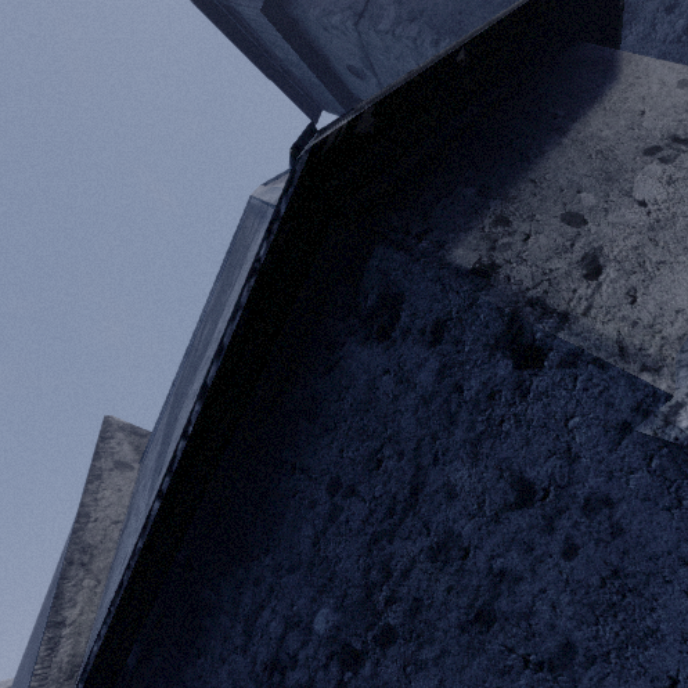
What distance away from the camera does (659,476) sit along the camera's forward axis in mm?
1989

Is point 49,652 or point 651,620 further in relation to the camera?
point 49,652

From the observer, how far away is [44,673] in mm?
5047

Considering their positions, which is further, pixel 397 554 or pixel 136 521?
pixel 136 521

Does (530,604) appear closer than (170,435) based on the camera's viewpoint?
Yes

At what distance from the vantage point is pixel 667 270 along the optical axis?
2470 mm

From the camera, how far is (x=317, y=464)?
295cm

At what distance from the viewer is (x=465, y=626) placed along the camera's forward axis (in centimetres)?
238

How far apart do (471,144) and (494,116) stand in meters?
0.44

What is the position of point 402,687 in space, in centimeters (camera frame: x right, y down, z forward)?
(36, 211, 254)

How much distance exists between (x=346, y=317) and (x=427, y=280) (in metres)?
0.58

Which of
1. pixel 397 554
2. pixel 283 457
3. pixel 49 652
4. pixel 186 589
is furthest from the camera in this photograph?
pixel 49 652

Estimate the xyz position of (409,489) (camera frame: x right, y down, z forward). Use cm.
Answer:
(40, 89, 261)

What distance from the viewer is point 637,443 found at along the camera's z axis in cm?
205

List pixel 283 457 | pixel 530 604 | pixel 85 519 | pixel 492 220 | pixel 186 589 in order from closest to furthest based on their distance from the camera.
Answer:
pixel 530 604
pixel 492 220
pixel 283 457
pixel 186 589
pixel 85 519

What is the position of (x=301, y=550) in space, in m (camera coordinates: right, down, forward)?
(-0.29, 1.43, 2.97)

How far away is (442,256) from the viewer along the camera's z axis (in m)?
2.72

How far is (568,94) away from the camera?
374 cm

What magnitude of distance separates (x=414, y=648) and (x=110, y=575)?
553 cm

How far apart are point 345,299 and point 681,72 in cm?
359

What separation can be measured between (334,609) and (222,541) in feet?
3.40

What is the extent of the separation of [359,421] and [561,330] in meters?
1.31

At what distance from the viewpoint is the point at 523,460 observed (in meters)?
2.30
